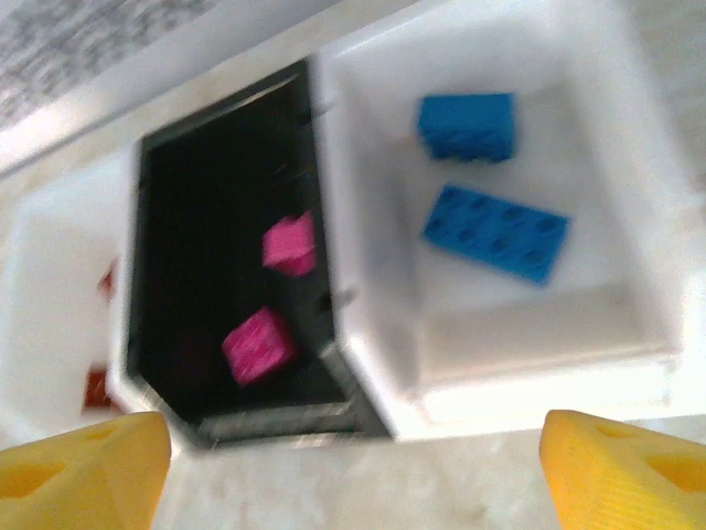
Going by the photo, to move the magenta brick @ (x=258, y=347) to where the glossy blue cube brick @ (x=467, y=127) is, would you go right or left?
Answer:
Right.
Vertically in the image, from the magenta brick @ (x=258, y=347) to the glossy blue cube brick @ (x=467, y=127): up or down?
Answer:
Up.
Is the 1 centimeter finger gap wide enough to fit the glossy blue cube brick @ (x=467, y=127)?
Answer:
Nope.
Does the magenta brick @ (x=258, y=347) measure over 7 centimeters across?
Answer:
Nope.
